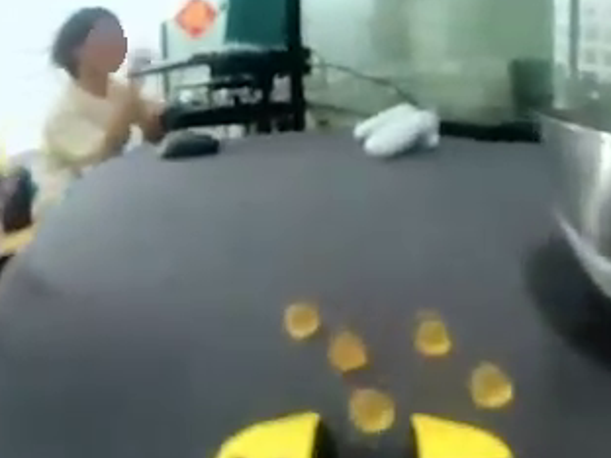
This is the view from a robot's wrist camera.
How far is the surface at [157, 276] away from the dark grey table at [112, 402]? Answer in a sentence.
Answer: It comes to 10.8 cm.
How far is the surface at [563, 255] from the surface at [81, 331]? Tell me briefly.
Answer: Close to 28.5 cm.
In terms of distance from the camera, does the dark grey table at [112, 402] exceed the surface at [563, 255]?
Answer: Nope.
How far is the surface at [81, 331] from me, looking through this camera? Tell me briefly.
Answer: Estimated at 18.7 cm.
